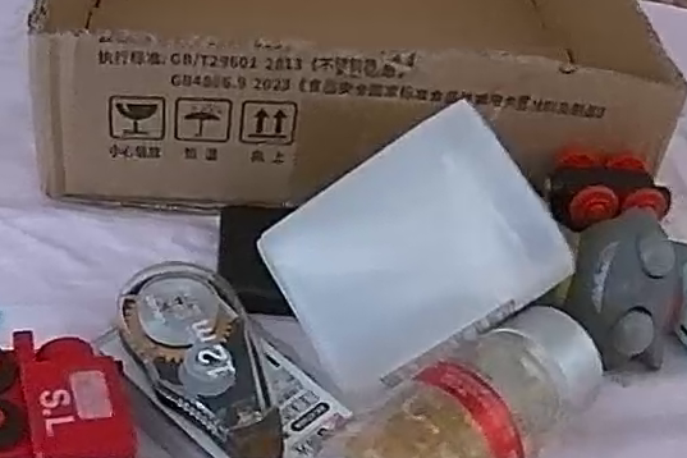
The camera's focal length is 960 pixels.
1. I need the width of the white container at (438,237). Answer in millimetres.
approx. 82 mm
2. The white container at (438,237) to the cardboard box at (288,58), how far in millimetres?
approx. 86 mm
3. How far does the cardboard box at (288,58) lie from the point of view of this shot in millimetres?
approx. 326 mm
